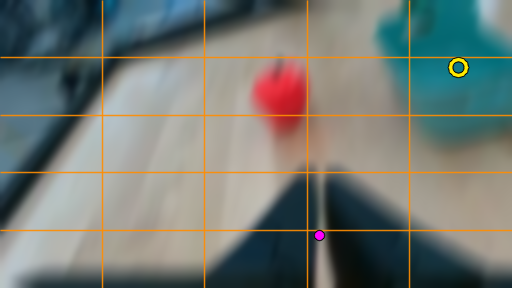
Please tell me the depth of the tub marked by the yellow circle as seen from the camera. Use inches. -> Looks like 14.9 in.
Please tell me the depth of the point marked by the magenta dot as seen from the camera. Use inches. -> It's 10.6 in away.
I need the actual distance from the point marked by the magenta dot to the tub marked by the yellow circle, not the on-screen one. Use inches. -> 9.3 in or so.
